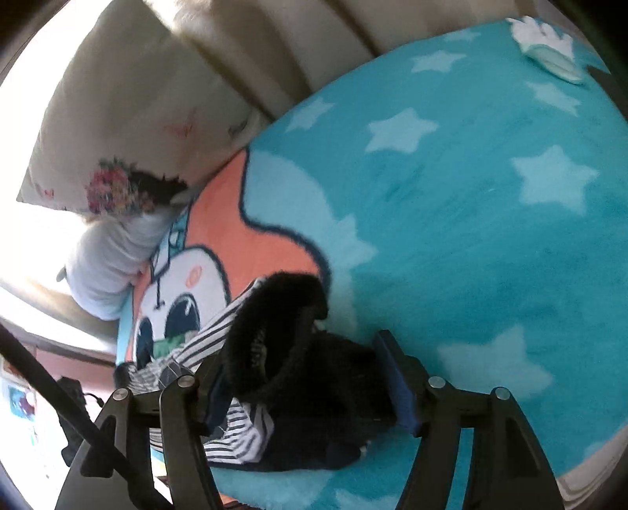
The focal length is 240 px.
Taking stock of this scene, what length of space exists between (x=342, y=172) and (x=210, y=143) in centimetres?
19.8

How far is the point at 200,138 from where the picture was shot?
246 millimetres

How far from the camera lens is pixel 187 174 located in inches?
11.01

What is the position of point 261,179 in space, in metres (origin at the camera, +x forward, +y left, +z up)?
(0.239, 0.051, 0.095)

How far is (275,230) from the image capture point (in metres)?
0.199

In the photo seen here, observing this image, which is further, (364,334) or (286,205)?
(286,205)

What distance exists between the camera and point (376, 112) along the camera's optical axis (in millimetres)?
174

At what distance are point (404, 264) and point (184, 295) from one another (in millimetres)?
253

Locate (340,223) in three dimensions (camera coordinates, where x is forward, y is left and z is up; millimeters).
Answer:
(162, -21, 31)

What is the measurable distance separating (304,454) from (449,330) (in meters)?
0.096

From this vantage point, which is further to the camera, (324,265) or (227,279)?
(227,279)

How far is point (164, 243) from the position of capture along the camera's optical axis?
37.1 centimetres

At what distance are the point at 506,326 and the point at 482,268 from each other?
3.1 cm

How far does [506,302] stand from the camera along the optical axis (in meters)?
0.085

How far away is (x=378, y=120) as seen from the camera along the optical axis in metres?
0.170

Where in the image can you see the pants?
[282,333]

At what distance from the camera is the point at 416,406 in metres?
0.062

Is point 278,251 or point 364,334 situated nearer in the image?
point 364,334
